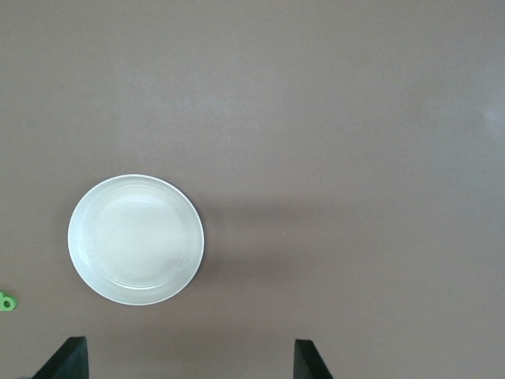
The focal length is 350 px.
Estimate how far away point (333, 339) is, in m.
0.58
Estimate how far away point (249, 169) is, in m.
0.52
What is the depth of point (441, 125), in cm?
52.0
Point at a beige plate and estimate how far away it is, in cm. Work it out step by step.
Pixel: (136, 238)
Edge pixels: (88, 191), (184, 288)
Apparent size = √((184 − 88)² + (288 − 191)²) = 136 px
True size ≈ 19.9 cm
Distance = focal length × true size ÷ apparent size = 350 × 19.9 ÷ 136 = 51.2 cm
